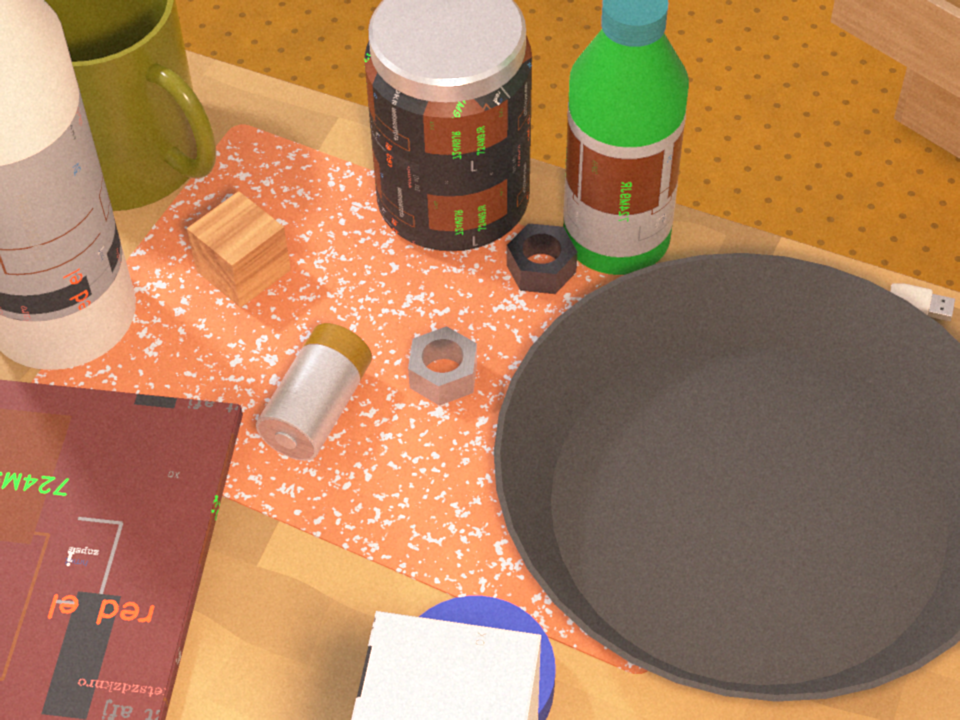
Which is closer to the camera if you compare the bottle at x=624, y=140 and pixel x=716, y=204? The bottle at x=624, y=140
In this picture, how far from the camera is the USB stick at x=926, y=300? Approximately 891 millimetres
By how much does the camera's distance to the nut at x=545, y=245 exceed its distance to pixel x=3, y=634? Approximately 132 millimetres
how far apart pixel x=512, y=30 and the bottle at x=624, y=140 Approximately 76 millimetres
